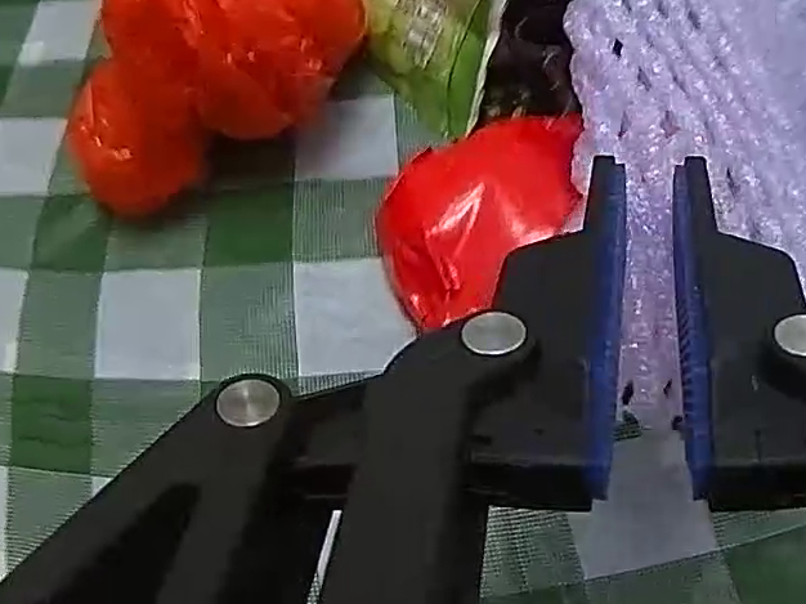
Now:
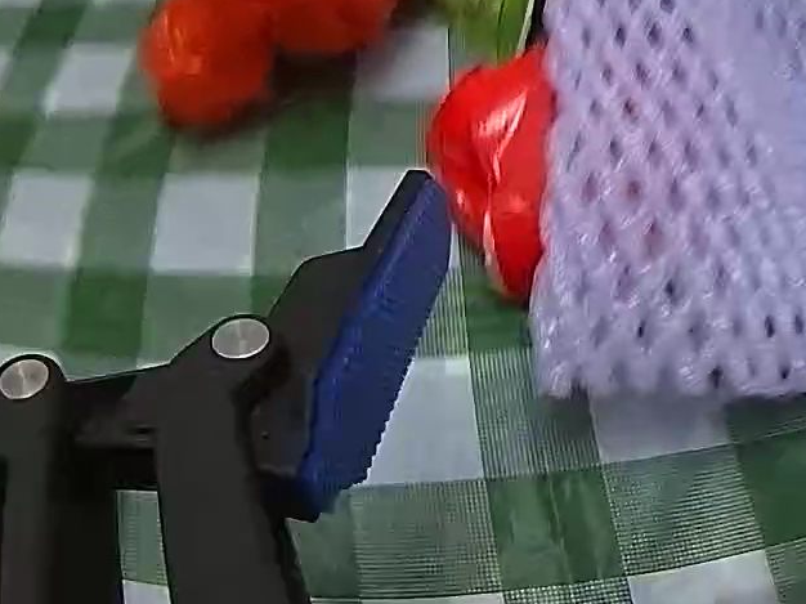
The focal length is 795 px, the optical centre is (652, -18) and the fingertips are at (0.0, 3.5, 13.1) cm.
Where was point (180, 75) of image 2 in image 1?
[108, 163]
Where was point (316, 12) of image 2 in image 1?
[246, 98]
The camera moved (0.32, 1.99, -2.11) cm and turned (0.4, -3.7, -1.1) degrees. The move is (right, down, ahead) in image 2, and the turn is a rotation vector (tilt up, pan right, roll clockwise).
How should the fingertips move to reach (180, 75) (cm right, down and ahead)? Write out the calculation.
Same point in image 1: (108, 163)
Lens distortion: too large to triangulate
Depth by eye ≈ 19.7 cm
Right of the camera ≈ -13.5 cm
Down from the camera ≈ 2.7 cm
From the fingertips = (right, down, depth) − fingertips = (-13.5, 2.7, 19.7) − (0.0, 3.5, 13.1) = (-13.5, -0.8, 6.6) cm
Would closing now pinch that exact spot? no
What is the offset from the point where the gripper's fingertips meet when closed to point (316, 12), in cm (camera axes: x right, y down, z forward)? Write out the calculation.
Same point in image 1: (246, 98)
Lens distortion: too large to triangulate
Depth by eye ≈ 20.7 cm
Right of the camera ≈ -9.4 cm
Down from the camera ≈ 0.8 cm
From the fingertips = (right, down, depth) − fingertips = (-9.4, 0.8, 20.7) − (0.0, 3.5, 13.1) = (-9.4, -2.7, 7.6) cm
Would closing now pinch that exact spot? no
